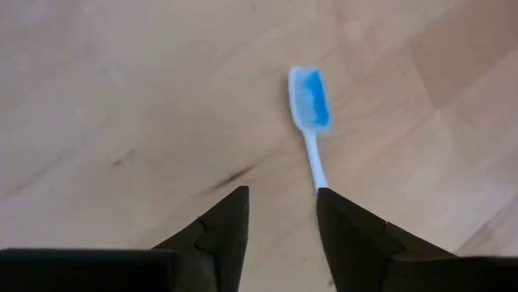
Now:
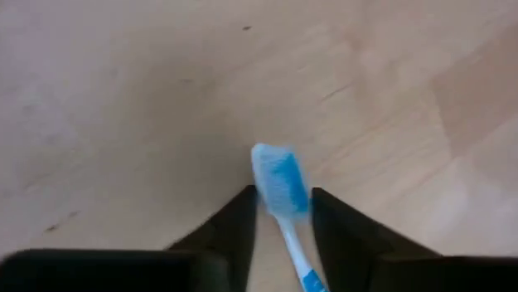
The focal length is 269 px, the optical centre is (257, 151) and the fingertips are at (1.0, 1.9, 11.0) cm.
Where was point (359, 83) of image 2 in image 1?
[346, 46]
